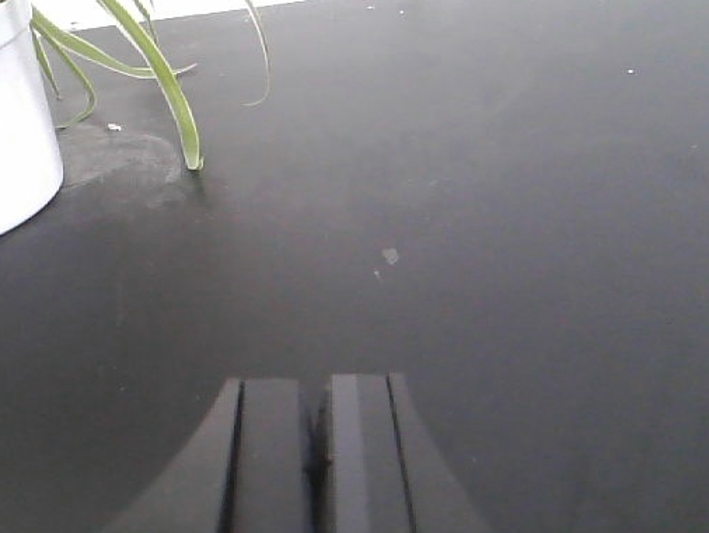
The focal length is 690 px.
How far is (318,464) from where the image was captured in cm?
10.0

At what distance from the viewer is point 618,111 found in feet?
1.542

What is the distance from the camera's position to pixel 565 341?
30.9 cm

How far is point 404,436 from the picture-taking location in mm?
101

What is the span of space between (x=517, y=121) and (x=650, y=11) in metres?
0.230

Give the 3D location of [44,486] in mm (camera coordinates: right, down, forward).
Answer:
(-124, 88, 273)

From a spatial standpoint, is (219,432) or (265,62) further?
(265,62)

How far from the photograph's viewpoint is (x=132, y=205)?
0.440 m

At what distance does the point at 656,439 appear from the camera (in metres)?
0.266

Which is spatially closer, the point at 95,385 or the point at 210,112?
the point at 95,385

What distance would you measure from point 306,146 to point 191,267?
14.3 centimetres

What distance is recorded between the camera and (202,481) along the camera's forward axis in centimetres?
8.8

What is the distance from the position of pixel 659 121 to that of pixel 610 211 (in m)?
0.110

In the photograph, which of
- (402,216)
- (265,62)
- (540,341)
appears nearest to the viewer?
(540,341)

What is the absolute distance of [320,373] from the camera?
30.9 cm

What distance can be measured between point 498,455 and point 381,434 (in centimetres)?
17.8

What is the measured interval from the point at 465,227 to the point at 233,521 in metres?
0.312

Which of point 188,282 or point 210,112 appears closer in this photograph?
point 188,282

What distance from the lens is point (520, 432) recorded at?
27.3 centimetres

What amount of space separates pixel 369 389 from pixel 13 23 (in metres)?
0.371

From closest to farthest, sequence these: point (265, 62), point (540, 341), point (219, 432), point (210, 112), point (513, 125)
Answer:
point (219, 432) → point (540, 341) → point (513, 125) → point (210, 112) → point (265, 62)

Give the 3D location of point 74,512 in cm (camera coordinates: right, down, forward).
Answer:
(-10.7, 9.4, 26.2)

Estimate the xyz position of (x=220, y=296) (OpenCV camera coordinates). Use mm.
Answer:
(-70, 16, 358)
